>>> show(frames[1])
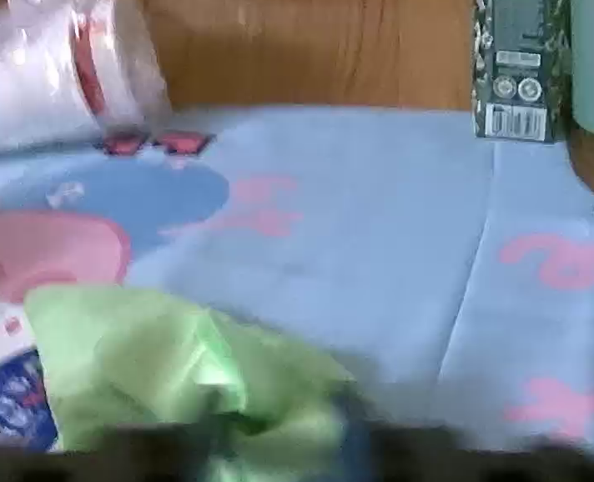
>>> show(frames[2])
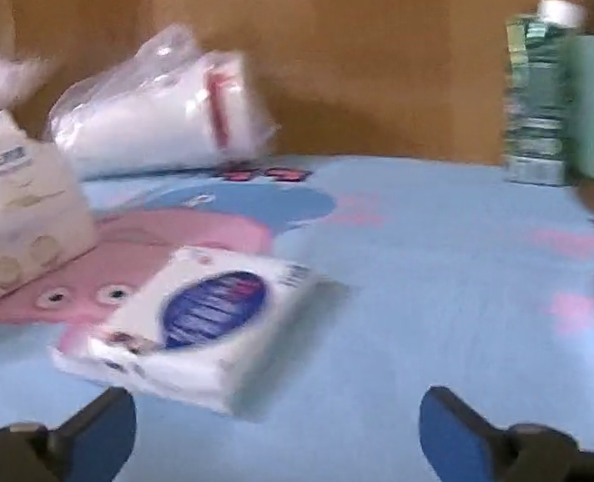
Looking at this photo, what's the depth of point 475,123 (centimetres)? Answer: I'd say 48.8 centimetres.
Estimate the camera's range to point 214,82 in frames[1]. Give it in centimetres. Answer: It's 42.4 centimetres away.
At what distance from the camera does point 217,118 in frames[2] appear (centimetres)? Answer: About 43.3 centimetres from the camera.
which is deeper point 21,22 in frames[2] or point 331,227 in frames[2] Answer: I'd go with point 21,22 in frames[2].
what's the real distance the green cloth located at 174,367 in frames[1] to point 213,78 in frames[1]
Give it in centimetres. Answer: Close to 30.9 centimetres.
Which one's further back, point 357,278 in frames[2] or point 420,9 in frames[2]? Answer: I'd go with point 420,9 in frames[2].
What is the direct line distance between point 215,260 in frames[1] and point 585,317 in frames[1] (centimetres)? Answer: I get 13.5 centimetres.
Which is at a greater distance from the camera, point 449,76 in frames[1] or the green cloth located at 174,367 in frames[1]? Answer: Point 449,76 in frames[1] is deeper.
